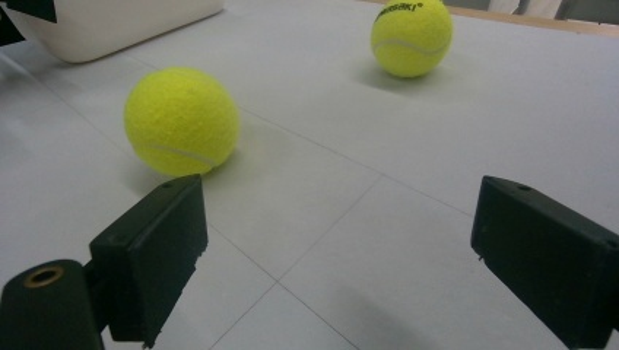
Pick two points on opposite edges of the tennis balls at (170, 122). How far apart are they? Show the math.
True size ~ 6.2 cm
Endpoints: (124, 122), (238, 122)
Size in the image = 238 - 124 = 114 px
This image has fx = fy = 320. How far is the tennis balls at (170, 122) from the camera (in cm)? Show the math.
Depth = focal length * true size / size in the image = 320 * 6.2 / 114 = 17.4 cm
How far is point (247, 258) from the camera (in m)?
0.16
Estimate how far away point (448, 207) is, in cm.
17.6
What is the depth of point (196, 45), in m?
0.38
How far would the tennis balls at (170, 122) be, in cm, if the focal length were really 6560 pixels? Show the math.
Depth = focal length * true size / size in the image = 6560 * 6.2 / 114 = 356.8 cm
